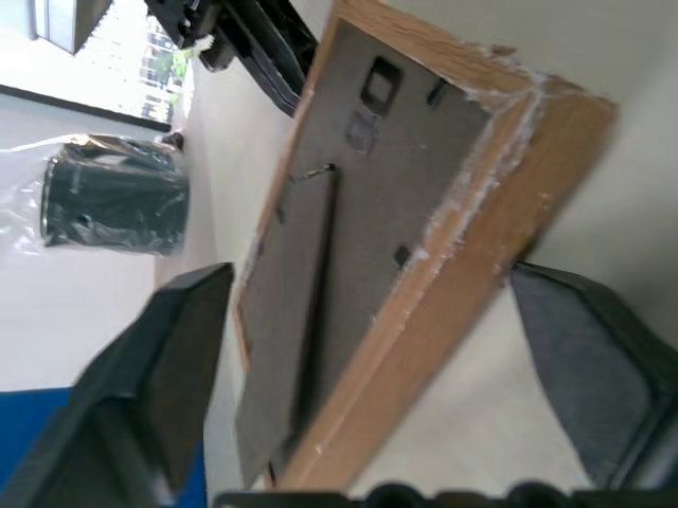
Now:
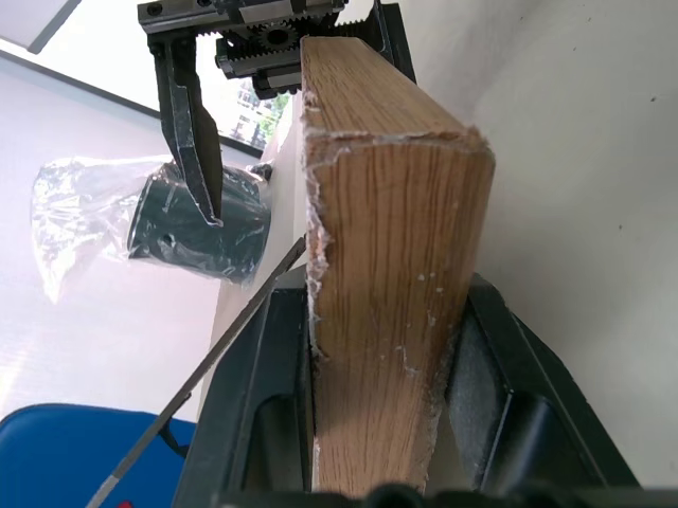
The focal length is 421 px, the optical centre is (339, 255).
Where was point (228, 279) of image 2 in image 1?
[158, 253]
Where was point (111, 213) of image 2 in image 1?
[16, 203]
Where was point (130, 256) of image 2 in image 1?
[47, 245]
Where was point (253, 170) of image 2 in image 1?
[164, 141]
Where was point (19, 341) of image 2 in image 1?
out of view
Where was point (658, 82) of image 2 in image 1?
out of view
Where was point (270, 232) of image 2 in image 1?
[191, 198]
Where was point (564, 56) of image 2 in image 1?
out of view
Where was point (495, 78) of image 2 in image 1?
out of view
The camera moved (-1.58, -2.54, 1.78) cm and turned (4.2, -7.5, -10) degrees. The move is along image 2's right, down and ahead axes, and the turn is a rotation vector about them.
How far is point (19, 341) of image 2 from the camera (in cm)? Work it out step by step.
Same point in image 1: out of view, so can't triangulate
Depth by eye ≈ 63.8 cm
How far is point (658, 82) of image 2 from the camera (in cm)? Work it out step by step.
Same point in image 1: out of view, so can't triangulate
Depth by eye ≈ 10.3 cm
